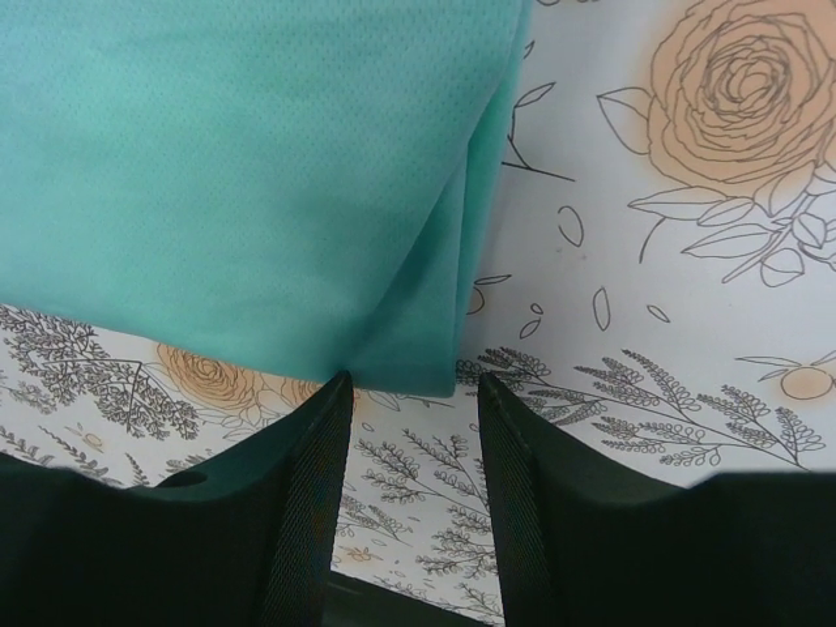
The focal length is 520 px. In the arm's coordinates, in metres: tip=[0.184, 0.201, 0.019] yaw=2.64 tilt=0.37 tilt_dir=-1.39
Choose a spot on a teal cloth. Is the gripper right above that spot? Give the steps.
Teal cloth: at (251, 183)
Going straight down, the gripper lands at: (413, 385)
Gap right in the image ≈ -0.035 m
Gap up in the image ≈ 0.061 m
Image right, in the arm's axes = (cos(yaw), sin(yaw)) = (cos(2.64), sin(2.64)) = (-0.877, 0.481)
Image up, in the arm's axes = (-sin(yaw), cos(yaw)) = (-0.481, -0.877)
Move = gap right × image right + gap up × image up = -0.035 × (-0.877, 0.481) + 0.061 × (-0.481, -0.877) = (0.001, -0.070) m
Goal = tip + move = (0.184, 0.201) + (0.001, -0.070) = (0.185, 0.131) m
Length of the move = √(0.001² + (-0.070)²) = 0.070 m
Lined up (within 0.02 m)? 0.070 ≥ 0.02, so no
